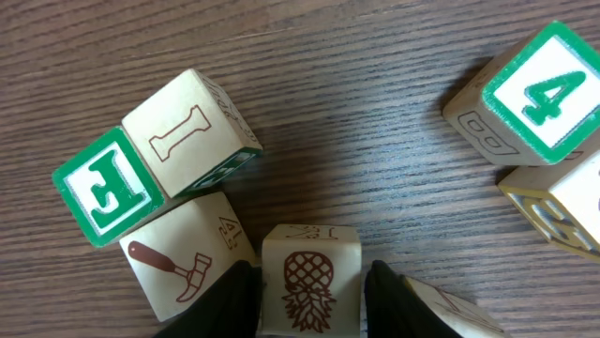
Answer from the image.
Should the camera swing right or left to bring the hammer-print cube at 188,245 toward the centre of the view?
Left

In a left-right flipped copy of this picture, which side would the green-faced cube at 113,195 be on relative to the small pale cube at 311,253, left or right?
Right

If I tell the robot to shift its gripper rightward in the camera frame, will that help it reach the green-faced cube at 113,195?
No

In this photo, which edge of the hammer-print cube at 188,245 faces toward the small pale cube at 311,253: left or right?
Right

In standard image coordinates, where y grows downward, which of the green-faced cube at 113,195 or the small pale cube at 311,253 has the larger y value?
The small pale cube

